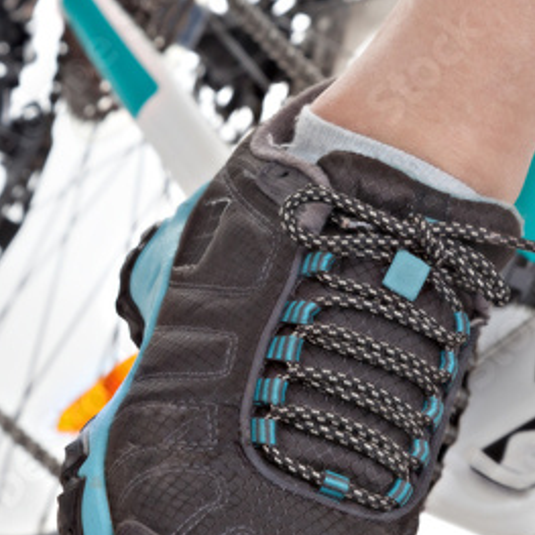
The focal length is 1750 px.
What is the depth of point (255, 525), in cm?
55.0
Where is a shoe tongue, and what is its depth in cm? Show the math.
Location: (379, 326)
Endpoints: (334, 468), (415, 180)
Size in pixels = √((415 - 334)² + (468 - 180)²) = 299 px
True size ≈ 9.8 cm
Depth = focal length · true size / size in pixels = 1750 · 9.8 / 299 = 57.4 cm
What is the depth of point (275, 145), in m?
0.60
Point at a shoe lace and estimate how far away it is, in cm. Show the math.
Location: (395, 304)
Endpoints: (322, 491), (415, 214)
Size in pixels = √((415 - 322)² + (491 - 214)²) = 292 px
True size ≈ 9.5 cm
Depth = focal length · true size / size in pixels = 1750 · 9.5 / 292 = 56.9 cm
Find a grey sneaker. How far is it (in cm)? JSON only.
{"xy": [279, 446], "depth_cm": 56.1}
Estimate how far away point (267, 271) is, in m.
0.59
